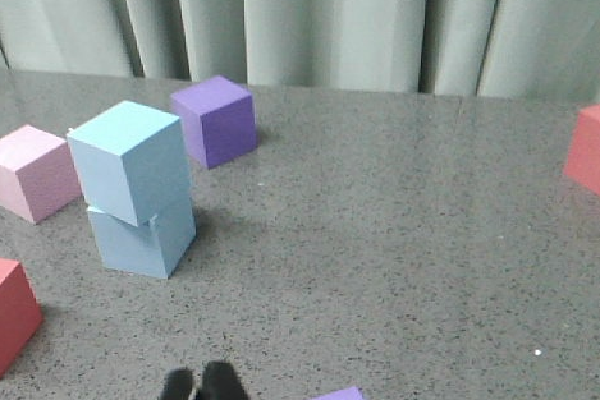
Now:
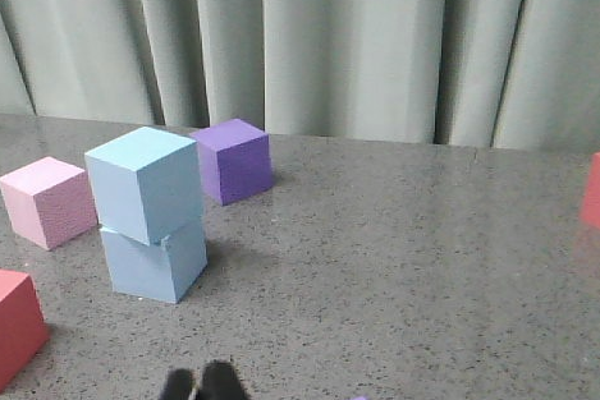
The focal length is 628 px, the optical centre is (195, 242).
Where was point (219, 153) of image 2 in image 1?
[203, 117]
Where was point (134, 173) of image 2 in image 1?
[119, 157]
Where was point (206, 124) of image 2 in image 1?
[186, 74]
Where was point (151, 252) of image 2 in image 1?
[140, 232]
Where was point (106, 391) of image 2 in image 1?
[104, 374]
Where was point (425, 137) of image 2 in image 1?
[410, 85]
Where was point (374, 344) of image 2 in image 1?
[362, 315]
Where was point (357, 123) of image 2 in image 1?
[341, 71]
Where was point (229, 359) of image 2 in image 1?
[223, 338]
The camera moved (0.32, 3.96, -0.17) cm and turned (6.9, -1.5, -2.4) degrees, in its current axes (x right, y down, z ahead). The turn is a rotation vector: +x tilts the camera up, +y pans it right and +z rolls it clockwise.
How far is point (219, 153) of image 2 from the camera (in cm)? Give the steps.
Same point in image 1: (203, 117)
Lens distortion: small
Corrected for the turn = (203, 117) rotated by (-6.9, 1.5, 2.4) degrees = (223, 195)
Disparity in y = 195 - 153 = 42 px
Pixels from centre = 195 - 242 = -47 px
Depth = (focal length × move down - pixels from centre × move ahead) / disparity = (628 × 3.96 - (-47) × (-0.17)) / 42 = (2486.88 - 7.99) / 42 = 2478.89 / 42 = 59.0 cm
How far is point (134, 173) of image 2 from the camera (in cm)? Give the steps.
Same point in image 1: (119, 157)
Lens distortion: small
Corrected for the turn = (119, 157) rotated by (-6.9, 1.5, 2.4) degrees = (138, 231)
Disparity in y = 231 - 173 = 58 px
Pixels from centre = 231 - 242 = -11 px
Depth = (focal length × move down - pixels from centre × move ahead) / disparity = (628 × 3.96 - (-11) × (-0.17)) / 58 = (2486.88 - 1.87) / 58 = 2485.01 / 58 = 42.8 cm
